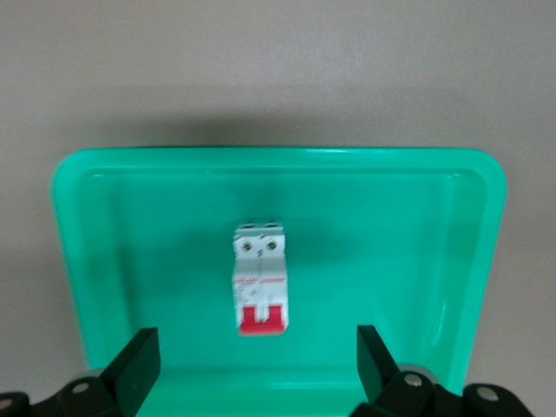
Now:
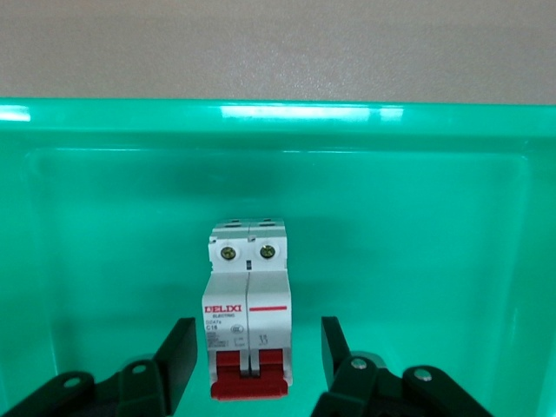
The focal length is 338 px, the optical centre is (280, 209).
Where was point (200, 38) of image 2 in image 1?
[224, 98]
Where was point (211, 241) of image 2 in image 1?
[235, 238]
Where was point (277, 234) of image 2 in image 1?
[278, 233]
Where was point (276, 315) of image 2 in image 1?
[278, 284]
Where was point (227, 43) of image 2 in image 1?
[242, 101]
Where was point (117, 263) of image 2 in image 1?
[167, 250]
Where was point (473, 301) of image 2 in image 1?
[416, 273]
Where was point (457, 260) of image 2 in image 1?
[404, 245]
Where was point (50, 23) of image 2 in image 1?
[122, 90]
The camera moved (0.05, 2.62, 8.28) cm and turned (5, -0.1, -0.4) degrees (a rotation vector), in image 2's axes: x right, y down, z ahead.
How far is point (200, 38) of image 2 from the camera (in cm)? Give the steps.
Match in image 1: (224, 98)
Lens distortion: small
With the camera's turn undone = (224, 98) rotated by (-5, 0.1, 0.4) degrees = (227, 129)
Shift in y = 129 - 38 = 91 px
Pixels from centre = 129 - 209 = -80 px
Depth = (focal length · move down - pixels from centre · move ahead) / shift = (338 · 2.62 - (-80) · 8.28) / 91 = (885.56 - (-662.4)) / 91 = 1547.96 / 91 = 17.0 cm
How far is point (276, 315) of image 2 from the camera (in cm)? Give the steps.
Match in image 1: (278, 284)
Lens distortion: small
With the camera's turn undone = (278, 284) rotated by (-5, 0.1, 0.4) degrees = (278, 316)
Shift in x = 278 - 276 = 2 px, too small to triangulate
Depth by eye ≈ 14.0 cm
